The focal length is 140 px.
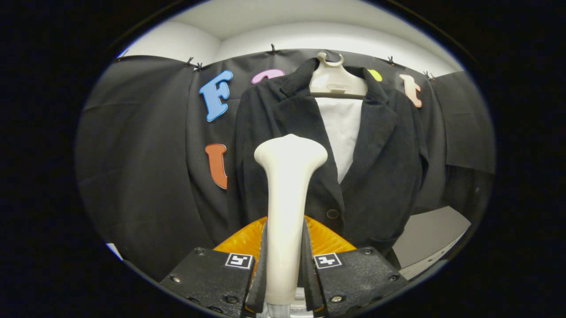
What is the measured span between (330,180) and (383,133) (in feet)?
0.43

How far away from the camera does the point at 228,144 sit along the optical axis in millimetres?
693

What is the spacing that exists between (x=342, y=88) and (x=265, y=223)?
0.28 metres

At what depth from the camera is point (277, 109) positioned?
0.23m

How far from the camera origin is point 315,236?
0.313ft

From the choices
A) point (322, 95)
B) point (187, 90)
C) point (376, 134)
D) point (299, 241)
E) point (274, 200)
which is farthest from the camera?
point (187, 90)

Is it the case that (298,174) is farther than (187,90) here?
No

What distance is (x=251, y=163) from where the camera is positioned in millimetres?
237

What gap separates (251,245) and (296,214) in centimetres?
5.0

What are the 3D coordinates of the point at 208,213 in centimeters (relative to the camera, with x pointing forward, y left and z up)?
(77.3, 52.0, -39.0)

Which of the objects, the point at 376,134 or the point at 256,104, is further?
the point at 256,104

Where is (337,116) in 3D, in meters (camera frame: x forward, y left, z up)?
(0.220, -0.085, 0.088)

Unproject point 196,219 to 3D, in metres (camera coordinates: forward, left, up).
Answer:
(0.721, 0.594, -0.440)

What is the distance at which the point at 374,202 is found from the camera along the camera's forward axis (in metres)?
0.21

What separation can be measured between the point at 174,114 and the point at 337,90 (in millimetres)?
819

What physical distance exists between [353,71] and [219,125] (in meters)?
0.69

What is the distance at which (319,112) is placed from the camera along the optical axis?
215 mm

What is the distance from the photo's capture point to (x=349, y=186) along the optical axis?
21.2 centimetres

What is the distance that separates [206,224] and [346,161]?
1016 mm

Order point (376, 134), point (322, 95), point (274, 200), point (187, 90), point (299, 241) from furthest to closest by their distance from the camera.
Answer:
point (187, 90)
point (322, 95)
point (376, 134)
point (274, 200)
point (299, 241)

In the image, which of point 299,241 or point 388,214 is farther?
point 388,214

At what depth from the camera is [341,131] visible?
220mm

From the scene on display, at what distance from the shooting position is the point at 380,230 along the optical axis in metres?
0.20
